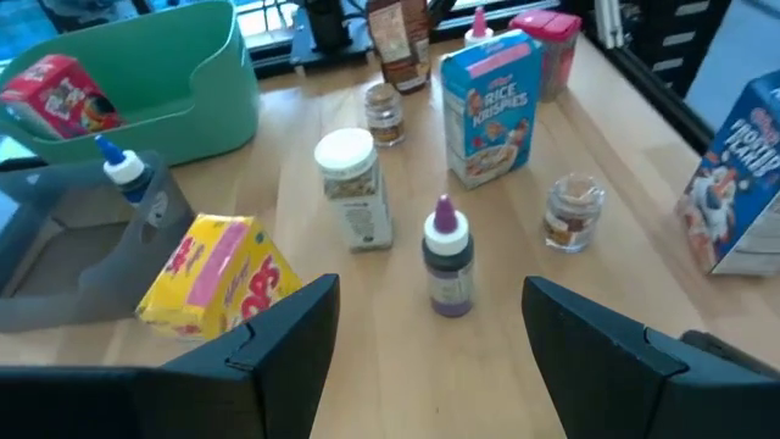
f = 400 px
For someone facing the lens head-on, which arm, left or right, could reach the yellow box at (217, 274) without crossing their body? -> right
In a y-up frame laid over the photo, is the y component of the offset vector from the white-lidded jar toward the purple-capped bottle at (449, 259) positive or negative? -> negative
